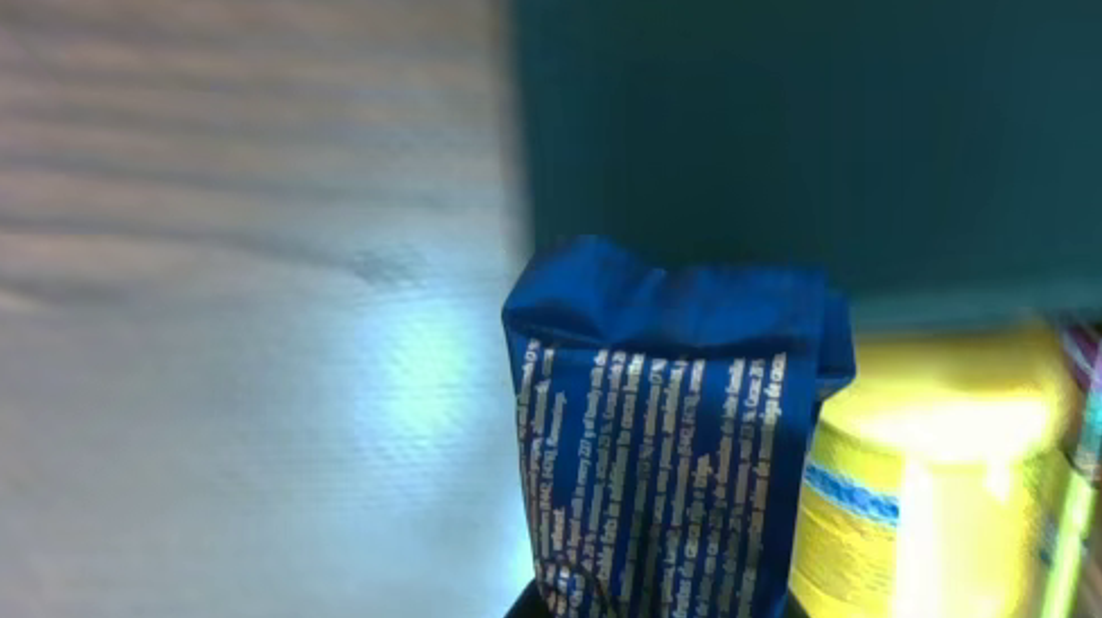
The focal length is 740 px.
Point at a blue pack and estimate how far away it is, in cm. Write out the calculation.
Location: (680, 366)
Edges: (520, 450), (793, 522)
Size in the image = √((793 − 520)² + (522 − 450)²) = 282 px
Physical size ≈ 2.8 cm
Distance = focal length × physical size ÷ size in the image = 740 × 2.8 ÷ 282 = 7.3 cm
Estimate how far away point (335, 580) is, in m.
0.240
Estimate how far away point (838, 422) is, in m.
0.144
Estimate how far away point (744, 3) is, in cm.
16.1
